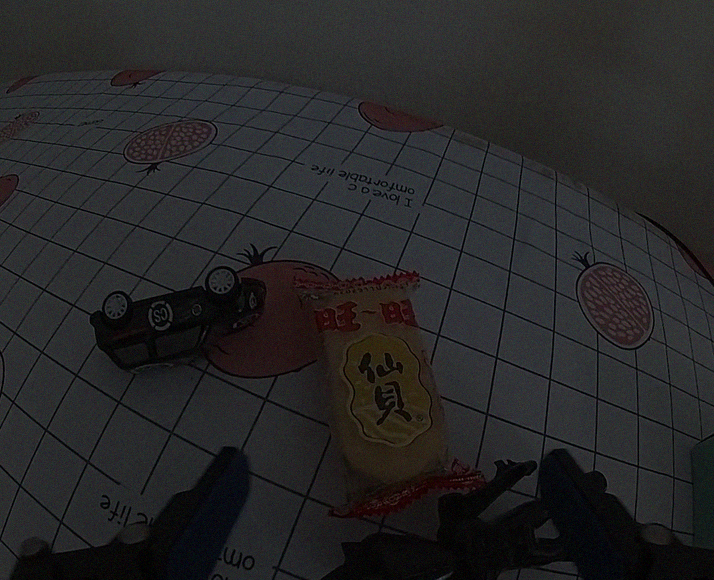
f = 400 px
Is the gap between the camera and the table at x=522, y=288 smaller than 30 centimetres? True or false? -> True
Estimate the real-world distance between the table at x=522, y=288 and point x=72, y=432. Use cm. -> About 23.4 centimetres
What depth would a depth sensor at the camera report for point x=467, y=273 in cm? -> About 20.6 centimetres
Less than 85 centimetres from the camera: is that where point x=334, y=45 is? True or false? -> True
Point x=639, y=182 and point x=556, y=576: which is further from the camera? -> Point x=639, y=182
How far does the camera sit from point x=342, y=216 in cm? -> About 22.1 centimetres
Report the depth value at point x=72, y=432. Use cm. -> About 13.0 centimetres
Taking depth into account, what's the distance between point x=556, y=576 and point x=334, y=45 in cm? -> About 44.4 centimetres
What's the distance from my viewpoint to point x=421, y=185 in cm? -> About 24.9 centimetres
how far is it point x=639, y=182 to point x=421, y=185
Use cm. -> About 25.4 centimetres
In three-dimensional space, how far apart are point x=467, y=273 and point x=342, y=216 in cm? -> About 7.6 centimetres
